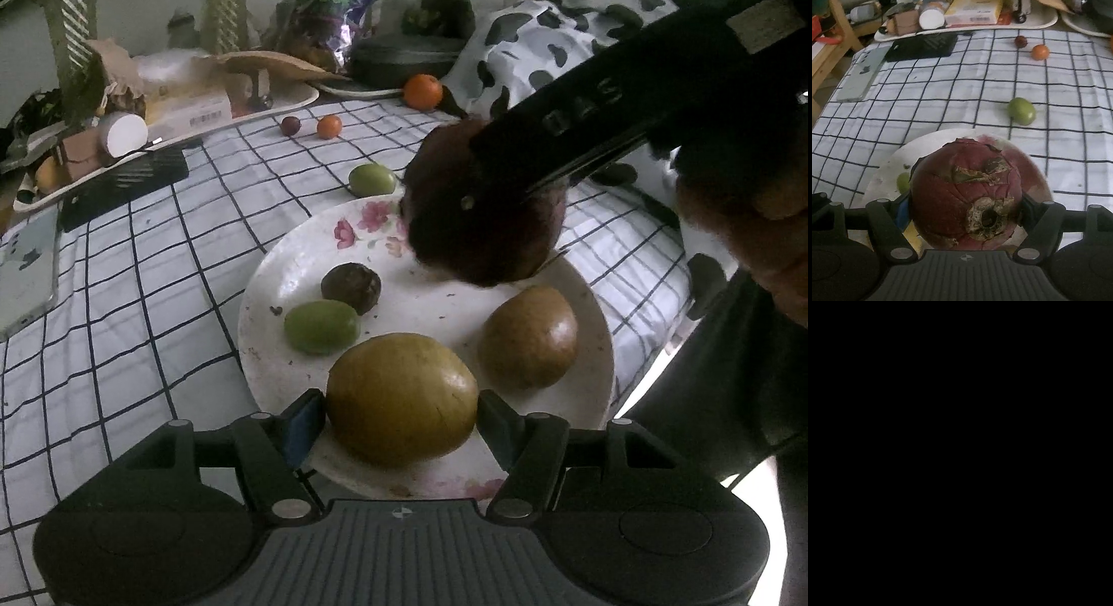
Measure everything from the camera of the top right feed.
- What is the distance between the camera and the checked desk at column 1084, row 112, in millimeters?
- 247 millimeters
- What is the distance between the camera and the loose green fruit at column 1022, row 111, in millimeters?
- 244 millimeters
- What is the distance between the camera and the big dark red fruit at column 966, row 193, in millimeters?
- 93 millimeters
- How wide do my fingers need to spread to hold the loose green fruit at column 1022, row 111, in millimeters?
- 37 millimeters
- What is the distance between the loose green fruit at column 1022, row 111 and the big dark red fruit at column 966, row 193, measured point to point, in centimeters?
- 17.4 centimeters
